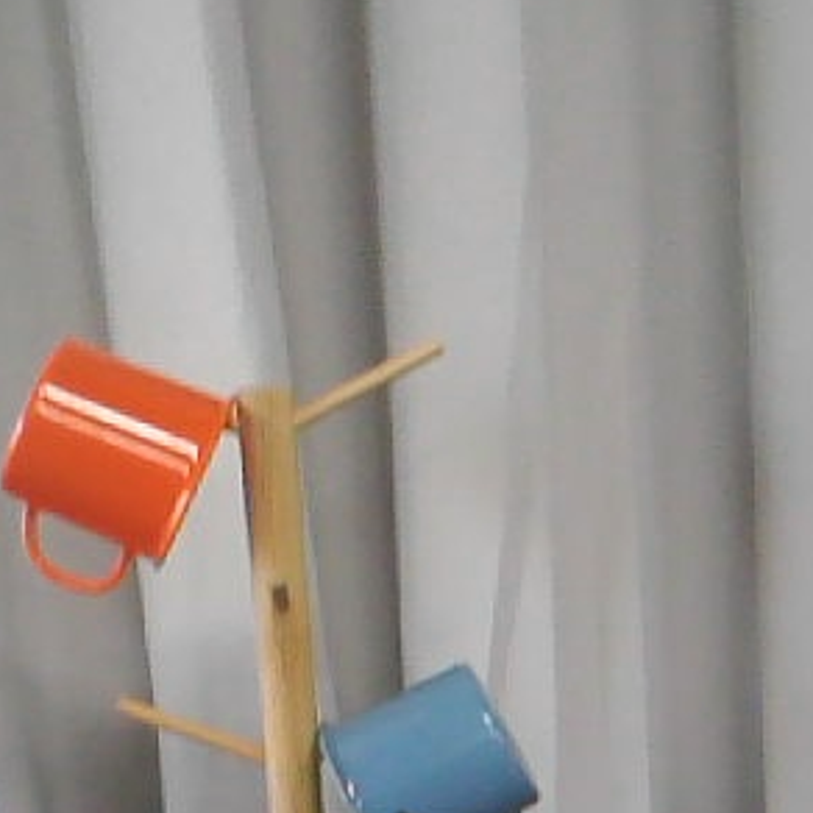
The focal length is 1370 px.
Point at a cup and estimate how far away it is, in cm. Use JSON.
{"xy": [112, 444], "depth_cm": 50.2}
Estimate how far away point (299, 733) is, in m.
0.55
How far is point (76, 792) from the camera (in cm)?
77.0
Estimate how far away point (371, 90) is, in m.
0.63
